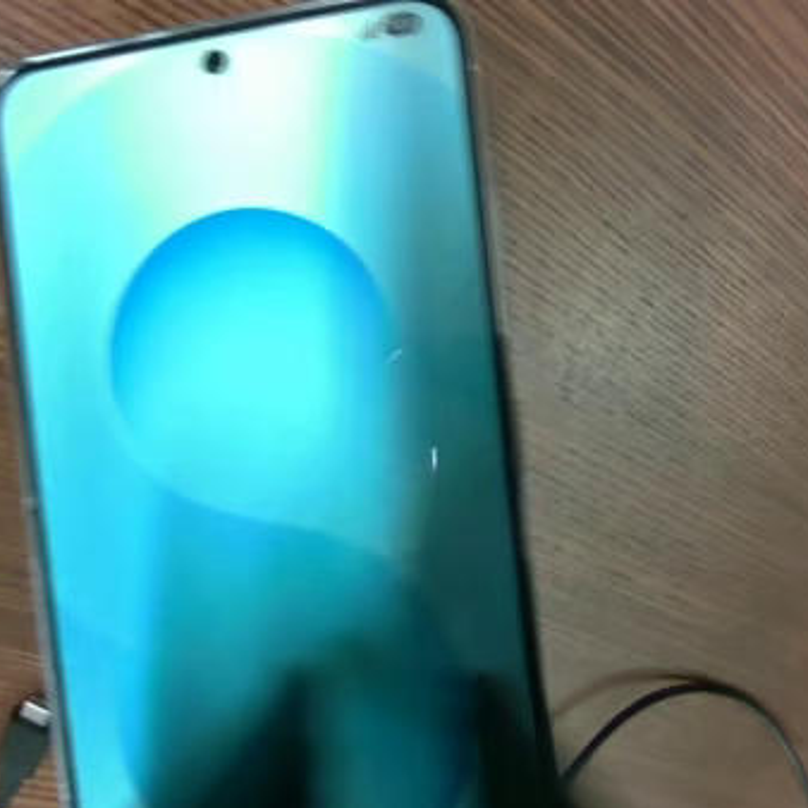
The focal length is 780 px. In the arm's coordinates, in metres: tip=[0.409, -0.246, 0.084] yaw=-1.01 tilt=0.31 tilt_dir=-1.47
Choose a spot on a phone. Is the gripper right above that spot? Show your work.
Phone: pixel (266, 429)
Where the gripper would land: (379, 657)
Gap right in the image: about -0.010 m
Gap up in the image: about 0.025 m
Image right, in the arm's axes = (cos(yaw), sin(yaw)) = (cos(-1.01), sin(-1.01)) = (0.532, -0.847)
Image up, in the arm's axes = (-sin(yaw), cos(yaw)) = (0.847, 0.532)
Move = gap right * image right + gap up * image up = -0.010 * (0.532, -0.847) + 0.025 * (0.847, 0.532) = (0.016, 0.022) m
Target = tip + move = (0.409, -0.246) + (0.016, 0.022) = (0.425, -0.224) m
Distance to move = sqrt(0.016^2 + 0.022^2) = 0.027 m
Lined up (within 0.02 m)? 0.027 >= 0.02, so no
